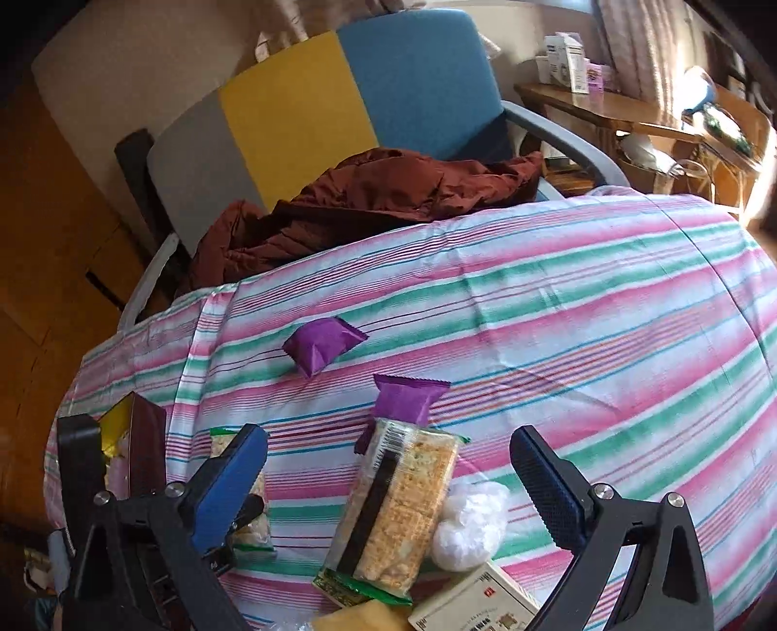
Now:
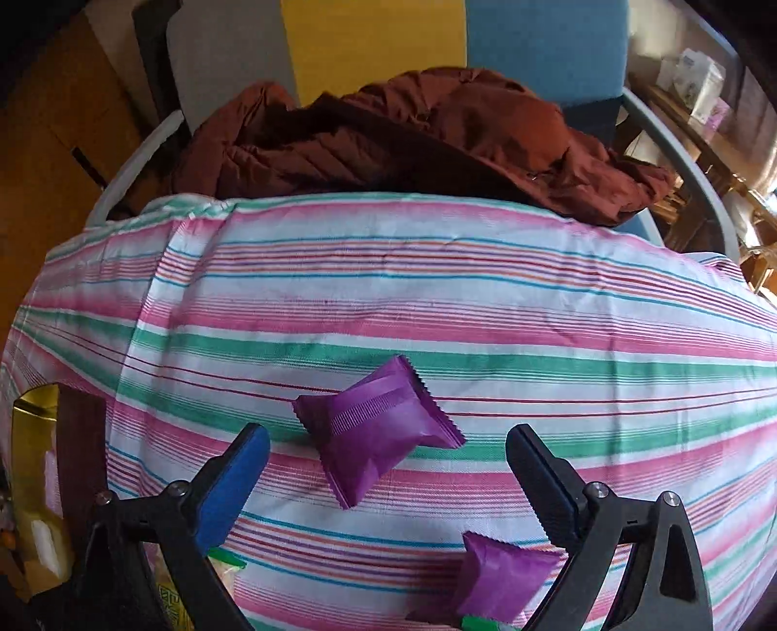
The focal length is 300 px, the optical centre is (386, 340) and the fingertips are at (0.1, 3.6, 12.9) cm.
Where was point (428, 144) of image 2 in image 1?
[344, 215]
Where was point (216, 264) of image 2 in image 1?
[234, 312]
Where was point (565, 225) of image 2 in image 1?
[428, 226]
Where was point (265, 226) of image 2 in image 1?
[260, 286]
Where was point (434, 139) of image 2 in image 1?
[347, 209]
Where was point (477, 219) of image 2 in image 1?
[372, 243]
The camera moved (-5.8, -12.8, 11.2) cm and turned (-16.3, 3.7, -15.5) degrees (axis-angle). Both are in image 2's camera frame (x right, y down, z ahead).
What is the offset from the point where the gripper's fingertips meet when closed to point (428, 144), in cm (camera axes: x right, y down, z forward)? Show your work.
In image 1: (344, 215)
Lens distortion: too large to triangulate
Estimated depth ~ 22.4 cm
Right of the camera ~ 3.7 cm
Down from the camera ~ -17.4 cm
Offset = (right, down, depth) - fingertips = (3.7, -17.4, 22.4) - (0.1, 3.6, 12.9) = (3.6, -21.0, 9.5) cm
Between the fingers? no
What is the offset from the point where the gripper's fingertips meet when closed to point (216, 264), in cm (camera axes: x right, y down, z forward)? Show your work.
In image 1: (234, 312)
Lens distortion: significant, but it mostly cancels in the depth
Without the rotation = (234, 312) rotated by (16.3, -3.7, 15.5) degrees = (220, 170)
Disparity in y = 170 - 264 = -94 px
Pixels from centre = 170 - 340 = -170 px
Depth = (focal length * move down - pixels from centre * move ahead) / disparity = (300 * (-12.8) - (-170) * 11.2) / (-94) = (-3840 - (-1904)) / (-94) = -1936 / (-94) = 20.6 cm
Right of the camera ~ -13.6 cm
Down from the camera ~ -6.1 cm
Offset = (right, down, depth) - fingertips = (-13.6, -6.1, 20.6) - (0.1, 3.6, 12.9) = (-13.7, -9.7, 7.7) cm
Between the fingers? no
